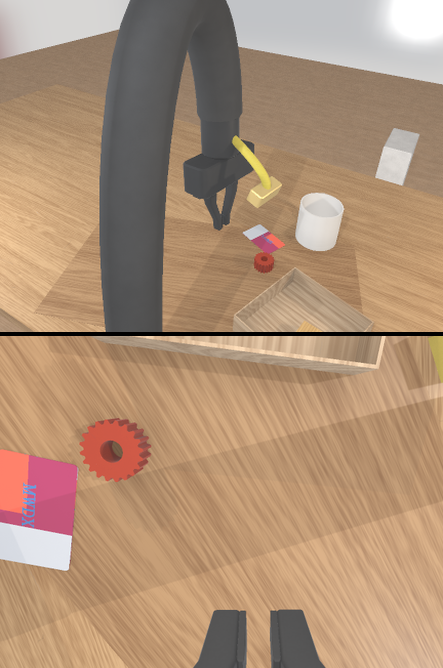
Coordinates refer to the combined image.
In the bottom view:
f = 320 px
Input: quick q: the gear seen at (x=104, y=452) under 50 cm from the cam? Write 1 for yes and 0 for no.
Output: 1
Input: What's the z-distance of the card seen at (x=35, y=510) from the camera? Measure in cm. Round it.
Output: Around 25 cm.
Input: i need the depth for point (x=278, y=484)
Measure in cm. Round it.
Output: 24 cm from the camera.
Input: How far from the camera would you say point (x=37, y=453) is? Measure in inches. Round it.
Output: Somewhere near 9 in.
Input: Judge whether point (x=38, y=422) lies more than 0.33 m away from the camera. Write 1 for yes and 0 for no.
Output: 0
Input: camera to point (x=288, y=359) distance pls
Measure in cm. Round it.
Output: Its depth is about 18 cm.
